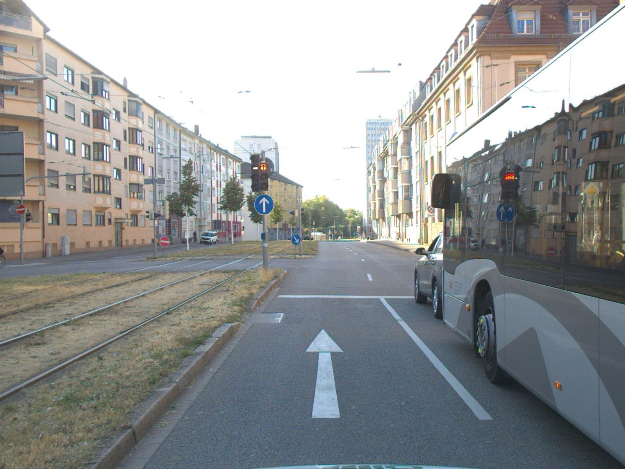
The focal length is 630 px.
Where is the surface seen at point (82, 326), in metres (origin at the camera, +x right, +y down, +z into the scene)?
(-3.89, 1.49, 10.85)

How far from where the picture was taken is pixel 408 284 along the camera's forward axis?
1873 cm

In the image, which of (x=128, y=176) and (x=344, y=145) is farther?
(x=128, y=176)

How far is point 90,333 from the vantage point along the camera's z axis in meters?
10.0

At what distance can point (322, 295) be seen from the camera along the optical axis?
1554 cm

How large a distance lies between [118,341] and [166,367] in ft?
8.12

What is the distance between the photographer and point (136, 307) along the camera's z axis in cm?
1355

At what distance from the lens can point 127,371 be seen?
674 cm

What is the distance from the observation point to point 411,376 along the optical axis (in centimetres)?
692

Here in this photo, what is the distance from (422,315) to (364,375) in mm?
5143

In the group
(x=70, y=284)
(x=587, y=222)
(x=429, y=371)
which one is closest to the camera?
(x=587, y=222)

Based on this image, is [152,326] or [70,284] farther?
[70,284]

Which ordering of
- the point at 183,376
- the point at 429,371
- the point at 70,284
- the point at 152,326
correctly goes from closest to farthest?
1. the point at 183,376
2. the point at 429,371
3. the point at 152,326
4. the point at 70,284

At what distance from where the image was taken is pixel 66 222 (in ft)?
168

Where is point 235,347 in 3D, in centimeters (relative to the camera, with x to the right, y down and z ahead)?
(-104, 145, 858)

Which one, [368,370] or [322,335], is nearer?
[368,370]

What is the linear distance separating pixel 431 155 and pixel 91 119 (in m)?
30.2

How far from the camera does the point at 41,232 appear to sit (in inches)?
1846

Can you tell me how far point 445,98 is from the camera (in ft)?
153

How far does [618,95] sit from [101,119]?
194 ft

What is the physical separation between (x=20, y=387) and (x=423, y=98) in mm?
54179

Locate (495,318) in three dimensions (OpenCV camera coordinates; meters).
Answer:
(1.93, 0.85, 6.58)

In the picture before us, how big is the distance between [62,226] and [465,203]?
47.8 m
